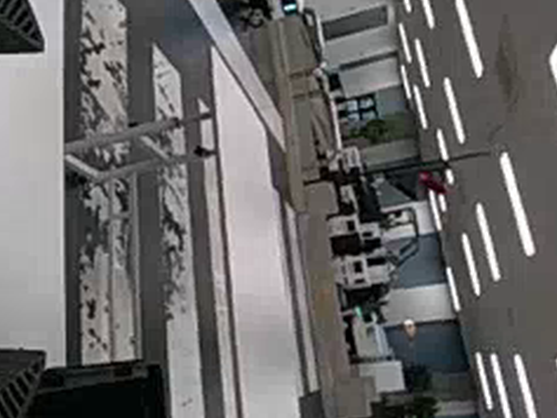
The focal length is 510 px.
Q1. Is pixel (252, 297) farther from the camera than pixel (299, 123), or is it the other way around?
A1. pixel (299, 123)

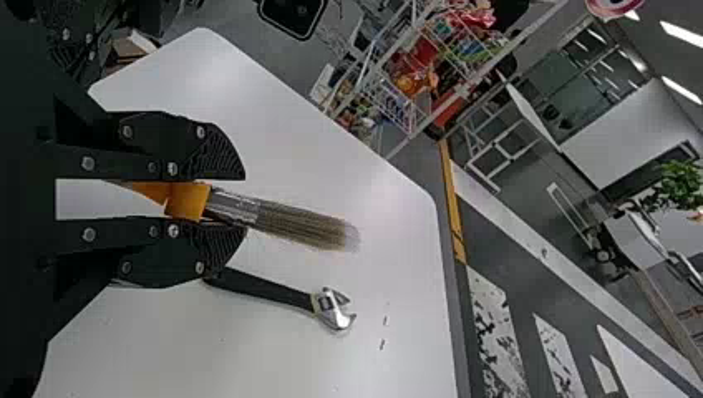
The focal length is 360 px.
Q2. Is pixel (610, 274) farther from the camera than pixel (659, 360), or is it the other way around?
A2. pixel (610, 274)

